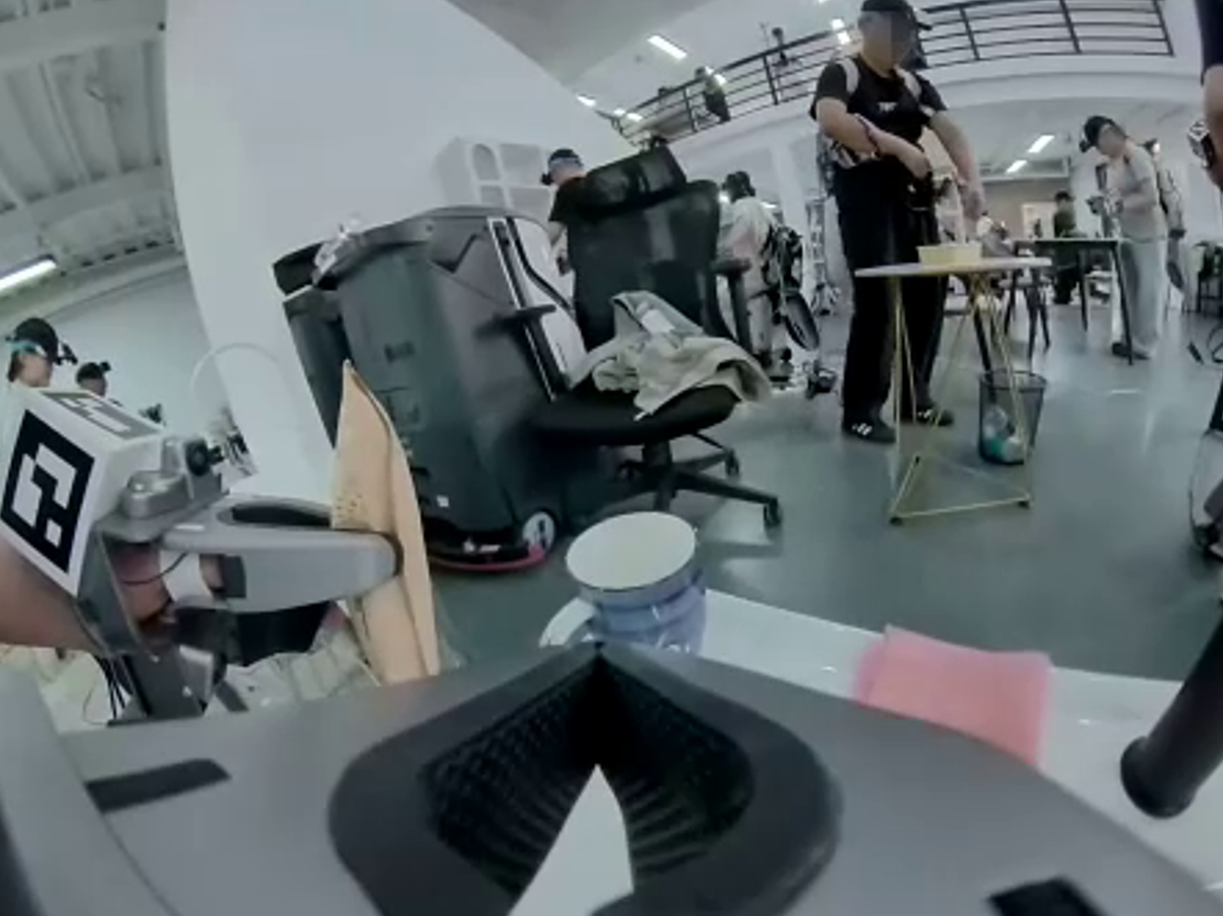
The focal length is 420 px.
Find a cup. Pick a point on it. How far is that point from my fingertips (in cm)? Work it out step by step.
Where the fingertips would meet: pixel (585, 640), depth ≈ 10.7 cm
Cup: pixel (635, 568), depth ≈ 21.7 cm
Ahead = object depth − fingertip depth = 21.7 − 10.7 = 11.0 cm
Right of the fingertips ≈ 2.0 cm
Down from the fingertips ≈ 1.4 cm
Distance = √(ahead² + right² + down²) = √(11.0² + 2.0² + 1.4²) = 11.3 cm
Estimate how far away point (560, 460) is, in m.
1.346
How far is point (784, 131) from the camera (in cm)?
426.6
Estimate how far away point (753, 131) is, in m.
4.465
